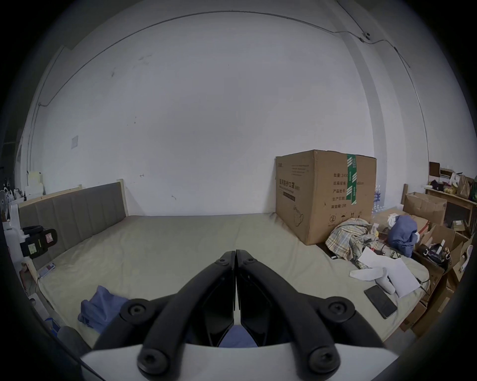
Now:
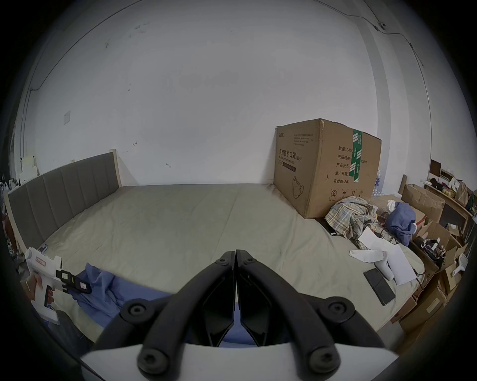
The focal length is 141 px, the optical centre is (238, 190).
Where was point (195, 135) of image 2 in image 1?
[199, 169]
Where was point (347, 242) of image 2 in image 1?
[348, 264]
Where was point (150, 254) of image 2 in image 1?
[160, 282]
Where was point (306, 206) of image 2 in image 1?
[306, 234]
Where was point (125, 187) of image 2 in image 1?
[132, 217]
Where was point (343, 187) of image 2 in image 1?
[341, 211]
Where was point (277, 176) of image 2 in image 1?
[278, 205]
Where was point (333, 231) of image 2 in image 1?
[333, 254]
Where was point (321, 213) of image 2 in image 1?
[321, 239]
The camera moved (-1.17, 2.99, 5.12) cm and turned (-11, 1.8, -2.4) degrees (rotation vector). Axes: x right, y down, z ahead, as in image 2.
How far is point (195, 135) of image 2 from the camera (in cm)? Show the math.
Same point in image 1: (199, 169)
Lens distortion: too large to triangulate
Estimated depth ≈ 105.4 cm
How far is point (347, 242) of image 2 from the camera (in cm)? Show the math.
Same point in image 1: (348, 264)
Lens distortion: too large to triangulate
Estimated depth ≈ 46.3 cm
